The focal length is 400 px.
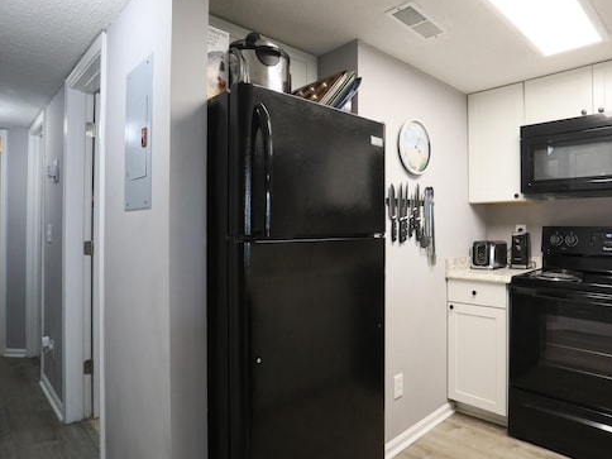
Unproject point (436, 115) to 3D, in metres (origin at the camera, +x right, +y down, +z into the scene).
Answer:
(0.86, -0.74, 2.53)

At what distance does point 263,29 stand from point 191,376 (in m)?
1.57

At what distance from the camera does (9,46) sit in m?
2.12

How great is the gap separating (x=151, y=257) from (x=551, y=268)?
8.12 feet

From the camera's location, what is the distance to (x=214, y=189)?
1442mm

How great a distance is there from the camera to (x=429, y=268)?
96.3 inches

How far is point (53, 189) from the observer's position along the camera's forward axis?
297 cm

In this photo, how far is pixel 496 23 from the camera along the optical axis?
5.88 feet

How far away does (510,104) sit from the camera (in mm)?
2600

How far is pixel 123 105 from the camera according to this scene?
175 cm

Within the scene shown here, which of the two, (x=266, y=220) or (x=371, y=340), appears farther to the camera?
(x=371, y=340)

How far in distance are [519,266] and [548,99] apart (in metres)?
1.12

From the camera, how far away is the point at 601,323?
1.98 m

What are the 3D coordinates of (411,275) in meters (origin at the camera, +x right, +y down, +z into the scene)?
(0.63, 0.27, 2.32)

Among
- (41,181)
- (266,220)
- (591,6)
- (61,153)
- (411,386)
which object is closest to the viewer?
(266,220)

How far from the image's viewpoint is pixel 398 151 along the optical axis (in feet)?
7.24

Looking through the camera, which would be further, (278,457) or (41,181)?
(41,181)

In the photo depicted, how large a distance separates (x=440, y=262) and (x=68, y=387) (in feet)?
8.17

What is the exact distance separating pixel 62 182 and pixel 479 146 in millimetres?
2829

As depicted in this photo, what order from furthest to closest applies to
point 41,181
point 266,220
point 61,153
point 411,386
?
point 41,181 > point 61,153 > point 411,386 > point 266,220

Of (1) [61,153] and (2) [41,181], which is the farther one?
(2) [41,181]

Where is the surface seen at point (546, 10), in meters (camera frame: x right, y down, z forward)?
(1.09, -0.99, 1.71)

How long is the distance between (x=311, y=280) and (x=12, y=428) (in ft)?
8.06
